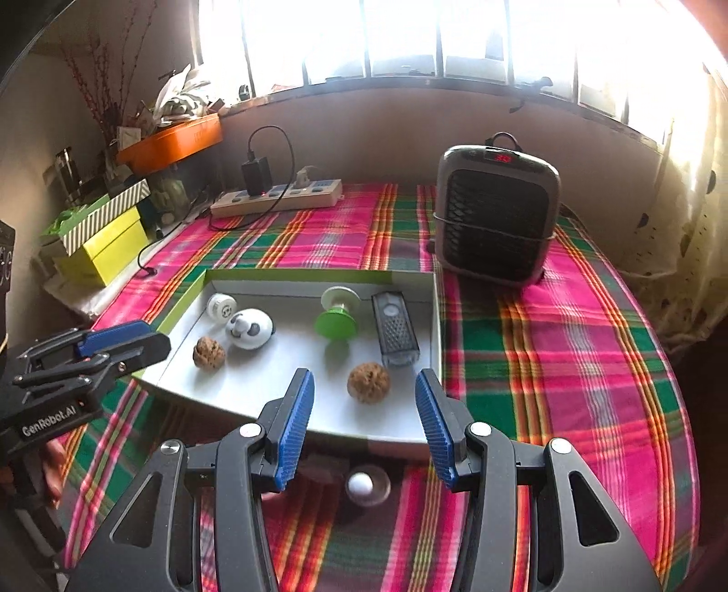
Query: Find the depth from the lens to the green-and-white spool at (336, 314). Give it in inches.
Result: It's roughly 8.2 in from the lens.
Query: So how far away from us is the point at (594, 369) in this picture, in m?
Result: Maybe 0.177 m.
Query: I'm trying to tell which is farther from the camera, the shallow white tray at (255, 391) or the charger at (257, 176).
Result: Probably the charger.
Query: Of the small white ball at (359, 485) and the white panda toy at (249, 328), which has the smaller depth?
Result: The small white ball is closer to the camera.
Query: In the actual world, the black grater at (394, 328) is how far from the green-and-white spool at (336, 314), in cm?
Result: That's roughly 4.4 cm.
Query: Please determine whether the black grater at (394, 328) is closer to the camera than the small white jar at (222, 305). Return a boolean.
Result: true
